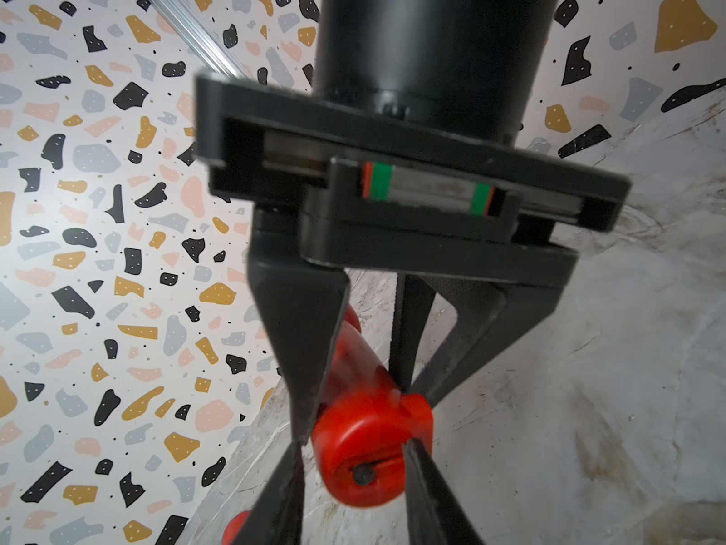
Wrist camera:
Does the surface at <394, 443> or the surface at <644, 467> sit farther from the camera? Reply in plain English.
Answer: The more distant is the surface at <644, 467>.
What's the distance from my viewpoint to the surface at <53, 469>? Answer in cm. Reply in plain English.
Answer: It's 41.6 centimetres away.
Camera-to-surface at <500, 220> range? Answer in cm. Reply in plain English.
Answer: The depth is 6.6 centimetres.
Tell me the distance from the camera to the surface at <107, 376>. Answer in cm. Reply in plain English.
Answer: It's roughly 46.9 centimetres from the lens.
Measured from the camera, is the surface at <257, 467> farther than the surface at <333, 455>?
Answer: yes
